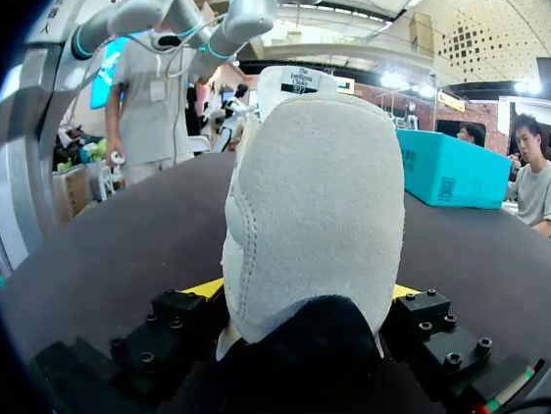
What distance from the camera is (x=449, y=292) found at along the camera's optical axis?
11.9 centimetres

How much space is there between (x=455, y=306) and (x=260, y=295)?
16.2 centimetres

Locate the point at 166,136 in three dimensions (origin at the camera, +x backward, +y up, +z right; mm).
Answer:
(-821, 316, -513)

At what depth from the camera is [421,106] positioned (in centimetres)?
433.0

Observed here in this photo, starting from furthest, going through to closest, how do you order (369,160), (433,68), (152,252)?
(433,68)
(152,252)
(369,160)

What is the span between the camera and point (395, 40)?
3664mm

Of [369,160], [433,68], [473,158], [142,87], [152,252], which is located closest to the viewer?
[369,160]

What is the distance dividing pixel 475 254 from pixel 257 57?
7571 mm

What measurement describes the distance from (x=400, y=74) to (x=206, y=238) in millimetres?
6919

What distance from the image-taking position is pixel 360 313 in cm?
5.5

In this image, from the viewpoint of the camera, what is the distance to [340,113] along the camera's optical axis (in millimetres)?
59

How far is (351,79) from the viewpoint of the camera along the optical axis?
5.43 meters

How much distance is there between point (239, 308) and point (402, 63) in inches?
276.76

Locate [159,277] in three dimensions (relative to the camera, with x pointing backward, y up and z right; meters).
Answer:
(-0.151, -0.059, -0.102)

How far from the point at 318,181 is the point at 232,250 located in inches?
1.42

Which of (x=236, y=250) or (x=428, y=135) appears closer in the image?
(x=236, y=250)

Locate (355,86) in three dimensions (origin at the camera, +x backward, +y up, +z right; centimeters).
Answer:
(-547.2, 389.8, 245.4)

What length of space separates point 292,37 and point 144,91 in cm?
641.4

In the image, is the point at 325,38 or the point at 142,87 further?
the point at 325,38

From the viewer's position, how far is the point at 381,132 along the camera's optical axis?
5.9 cm

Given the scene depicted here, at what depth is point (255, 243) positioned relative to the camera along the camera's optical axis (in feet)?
0.20

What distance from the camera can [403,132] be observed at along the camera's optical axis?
0.40m

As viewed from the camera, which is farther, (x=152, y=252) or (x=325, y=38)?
(x=325, y=38)
